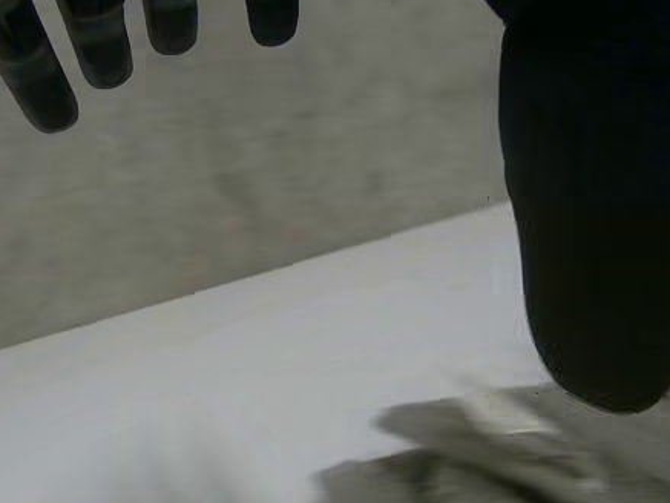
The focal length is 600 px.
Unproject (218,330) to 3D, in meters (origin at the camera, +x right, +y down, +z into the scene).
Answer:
(-0.110, 0.074, 0.557)

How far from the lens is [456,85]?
0.80 meters

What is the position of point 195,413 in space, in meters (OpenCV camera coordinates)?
(-0.098, 0.114, 0.414)

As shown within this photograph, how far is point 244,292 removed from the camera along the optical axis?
653 millimetres

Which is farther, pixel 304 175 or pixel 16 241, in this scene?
pixel 304 175

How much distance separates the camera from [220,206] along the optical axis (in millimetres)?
680

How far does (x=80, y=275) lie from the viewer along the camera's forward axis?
2.035ft

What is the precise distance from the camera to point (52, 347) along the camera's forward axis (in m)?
0.58

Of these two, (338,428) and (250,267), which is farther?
(250,267)

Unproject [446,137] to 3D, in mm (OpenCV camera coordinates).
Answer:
(145, -149, 805)

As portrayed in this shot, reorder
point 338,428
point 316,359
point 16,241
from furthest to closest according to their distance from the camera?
point 16,241
point 316,359
point 338,428

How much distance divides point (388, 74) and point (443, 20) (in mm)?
104

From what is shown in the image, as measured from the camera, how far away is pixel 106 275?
63.3 cm

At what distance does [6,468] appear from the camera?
0.37 meters

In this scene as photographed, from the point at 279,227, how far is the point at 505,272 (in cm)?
26.2

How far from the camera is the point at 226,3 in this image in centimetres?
65.5

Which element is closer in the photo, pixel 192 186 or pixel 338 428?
pixel 338 428

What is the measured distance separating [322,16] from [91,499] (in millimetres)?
574

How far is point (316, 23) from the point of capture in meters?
0.70

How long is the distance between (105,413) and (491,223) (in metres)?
0.53

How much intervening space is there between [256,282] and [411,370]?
11.19 inches

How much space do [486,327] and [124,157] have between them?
0.40 meters

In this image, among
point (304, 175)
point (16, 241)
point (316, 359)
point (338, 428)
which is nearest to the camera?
point (338, 428)
